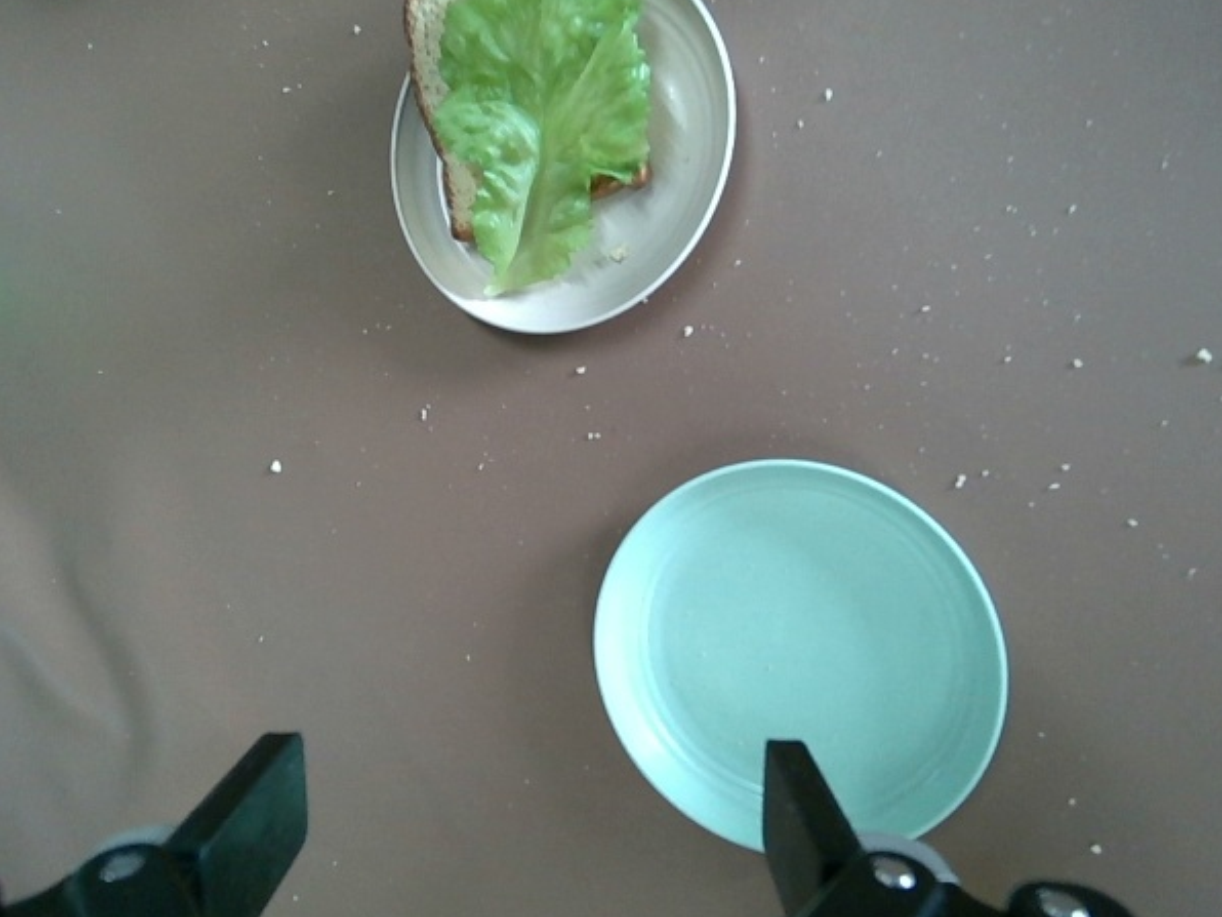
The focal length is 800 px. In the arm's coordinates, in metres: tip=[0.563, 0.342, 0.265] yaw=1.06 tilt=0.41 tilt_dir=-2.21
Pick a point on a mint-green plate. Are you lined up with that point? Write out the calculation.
Mint-green plate: at (786, 600)
Where the gripper would land: (770, 553)
Gap right in the image ≈ 0.008 m
Gap up in the image ≈ -0.024 m
Image right, in the arm's axes = (cos(yaw), sin(yaw)) = (cos(1.06), sin(1.06)) = (0.489, 0.872)
Image up, in the arm's axes = (-sin(yaw), cos(yaw)) = (-0.872, 0.489)
Move = gap right × image right + gap up × image up = 0.008 × (0.489, 0.872) + (-0.024) × (-0.872, 0.489) = (0.025, -0.005) m
Goal = tip + move = (0.563, 0.342) + (0.025, -0.005) = (0.588, 0.337) m
Length of the move = √(0.025² + (-0.005)²) = 0.025 m
Lined up (within 0.02 m)? 0.025 ≥ 0.02, so no
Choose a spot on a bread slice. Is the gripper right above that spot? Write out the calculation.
Bread slice: at (458, 179)
Where the gripper would land: (770, 553)
Gap right in the image ≈ -0.167 m
Gap up in the image ≈ 0.201 m
Image right, in the arm's axes = (cos(yaw), sin(yaw)) = (cos(1.06), sin(1.06)) = (0.489, 0.872)
Image up, in the arm's axes = (-sin(yaw), cos(yaw)) = (-0.872, 0.489)
Move = gap right × image right + gap up × image up = -0.167 × (0.489, 0.872) + 0.201 × (-0.872, 0.489) = (-0.257, -0.047) m
Goal = tip + move = (0.563, 0.342) + (-0.257, -0.047) = (0.306, 0.295) m
Length of the move = √((-0.257)² + (-0.047)²) = 0.261 m
Lined up (within 0.02 m)? 0.261 ≥ 0.02, so no
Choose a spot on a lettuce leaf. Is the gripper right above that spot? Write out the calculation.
Lettuce leaf: at (544, 66)
Where the gripper would land: (770, 553)
Gap right in the image ≈ -0.107 m
Gap up in the image ≈ 0.246 m
Image right, in the arm's axes = (cos(yaw), sin(yaw)) = (cos(1.06), sin(1.06)) = (0.489, 0.872)
Image up, in the arm's axes = (-sin(yaw), cos(yaw)) = (-0.872, 0.489)
Move = gap right × image right + gap up × image up = -0.107 × (0.489, 0.872) + 0.246 × (-0.872, 0.489) = (-0.267, 0.027) m
Goal = tip + move = (0.563, 0.342) + (-0.267, 0.027) = (0.296, 0.369) m
Length of the move = √((-0.267)² + 0.027²) = 0.268 m
Lined up (within 0.02 m)? 0.268 ≥ 0.02, so no
